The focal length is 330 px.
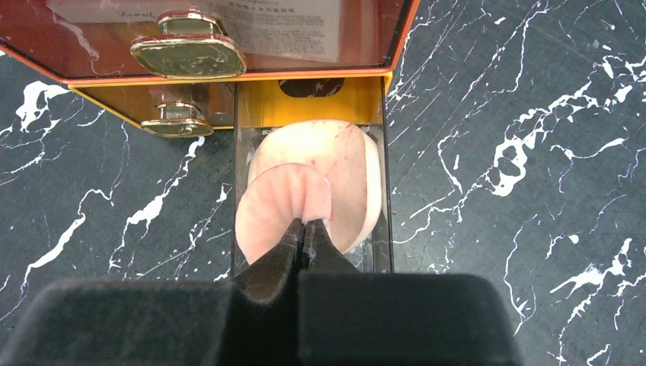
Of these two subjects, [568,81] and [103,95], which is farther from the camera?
[568,81]

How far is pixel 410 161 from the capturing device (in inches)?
9.03

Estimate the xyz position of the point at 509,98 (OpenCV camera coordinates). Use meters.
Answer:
(0.132, -0.062, 0.234)

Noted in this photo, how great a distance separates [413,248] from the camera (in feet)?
0.722

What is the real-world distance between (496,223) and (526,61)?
0.396 feet

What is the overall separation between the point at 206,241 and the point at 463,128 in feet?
0.639

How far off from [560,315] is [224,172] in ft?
0.793

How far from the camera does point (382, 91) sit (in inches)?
6.81

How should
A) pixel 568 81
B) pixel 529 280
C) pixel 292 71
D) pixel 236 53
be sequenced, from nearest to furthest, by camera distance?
pixel 236 53 → pixel 292 71 → pixel 529 280 → pixel 568 81

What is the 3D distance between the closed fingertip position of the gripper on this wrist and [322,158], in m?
0.058

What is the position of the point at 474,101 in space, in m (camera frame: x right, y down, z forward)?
(0.108, -0.060, 0.234)

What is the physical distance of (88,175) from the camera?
23.6 cm

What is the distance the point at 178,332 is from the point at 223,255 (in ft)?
0.670

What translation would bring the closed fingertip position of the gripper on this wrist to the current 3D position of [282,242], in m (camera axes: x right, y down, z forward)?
(-0.006, 0.001, -0.038)

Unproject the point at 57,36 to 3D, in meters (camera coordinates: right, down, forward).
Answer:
(-0.104, -0.058, 0.128)

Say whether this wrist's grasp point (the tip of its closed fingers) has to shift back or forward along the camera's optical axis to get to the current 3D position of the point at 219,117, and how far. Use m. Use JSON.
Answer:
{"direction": "forward", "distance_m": 0.067}

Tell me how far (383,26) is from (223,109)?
0.118 m

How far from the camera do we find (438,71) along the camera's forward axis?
239 mm

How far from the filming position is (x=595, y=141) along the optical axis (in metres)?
0.227

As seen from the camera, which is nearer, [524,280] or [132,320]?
[132,320]

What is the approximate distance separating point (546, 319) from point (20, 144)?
386mm

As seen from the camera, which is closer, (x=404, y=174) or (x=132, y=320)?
(x=132, y=320)

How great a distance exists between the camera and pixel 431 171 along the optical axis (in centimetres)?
22.8

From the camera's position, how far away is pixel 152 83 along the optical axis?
15.8 cm

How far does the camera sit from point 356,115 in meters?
0.233

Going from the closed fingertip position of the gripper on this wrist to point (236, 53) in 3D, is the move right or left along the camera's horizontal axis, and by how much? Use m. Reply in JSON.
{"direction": "left", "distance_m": 0.023}

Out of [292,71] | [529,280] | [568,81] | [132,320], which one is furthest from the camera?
[568,81]
